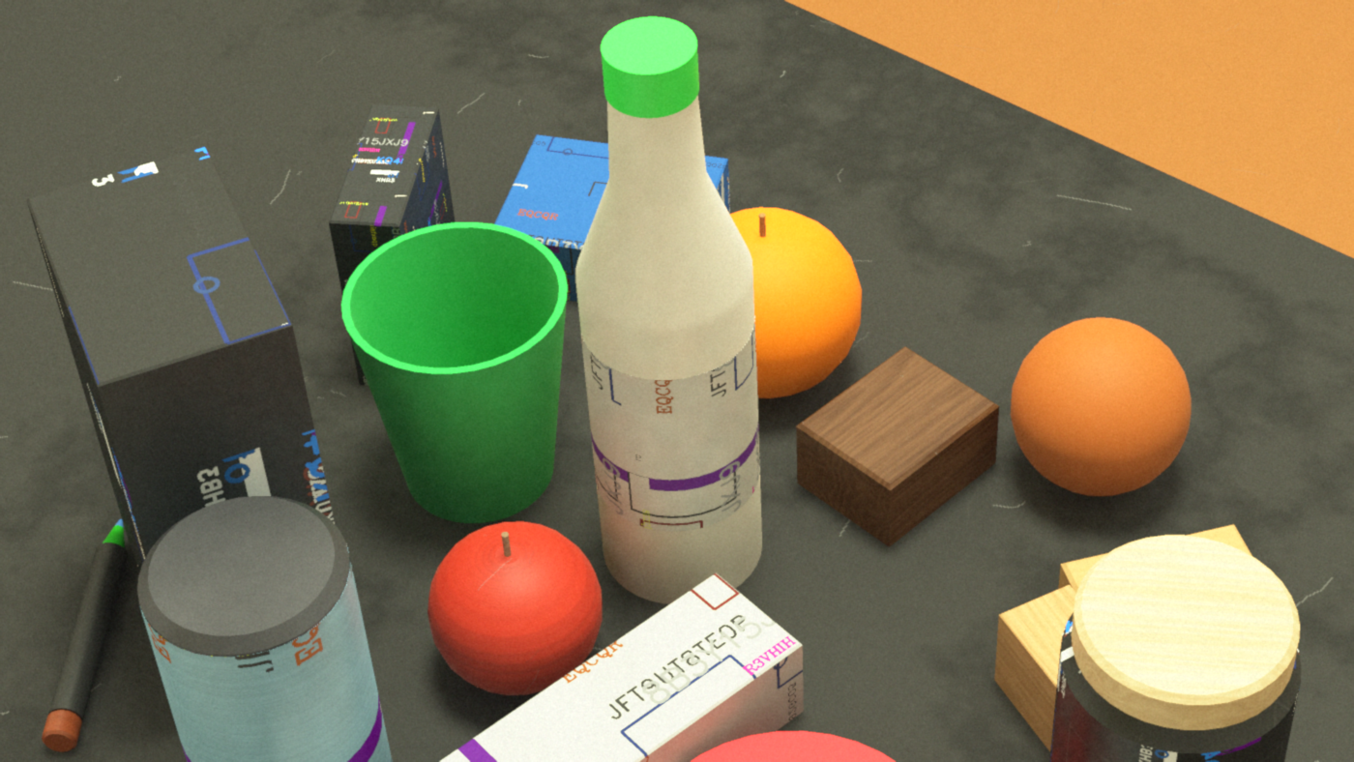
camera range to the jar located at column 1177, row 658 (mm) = 679
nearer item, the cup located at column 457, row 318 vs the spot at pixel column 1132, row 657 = spot at pixel column 1132, row 657
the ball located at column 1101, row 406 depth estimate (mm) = 888
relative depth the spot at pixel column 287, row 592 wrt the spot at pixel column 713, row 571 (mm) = -141
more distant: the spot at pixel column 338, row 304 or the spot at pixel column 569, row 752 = spot at pixel column 338, row 304
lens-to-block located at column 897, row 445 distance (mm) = 911
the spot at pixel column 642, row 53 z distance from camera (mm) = 762
